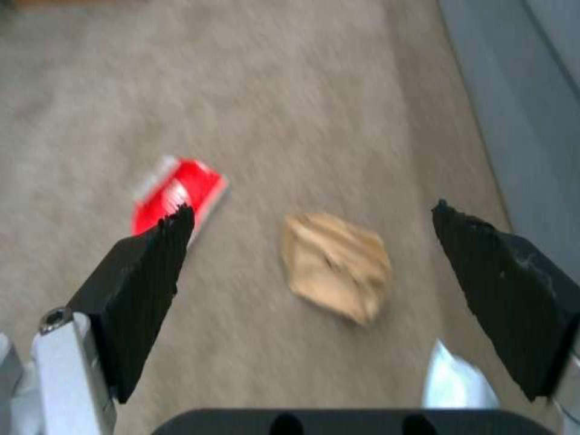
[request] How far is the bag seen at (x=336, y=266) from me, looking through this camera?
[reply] 0.399m
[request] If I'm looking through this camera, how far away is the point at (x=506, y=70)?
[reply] 0.443m
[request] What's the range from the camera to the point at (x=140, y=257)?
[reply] 0.084m
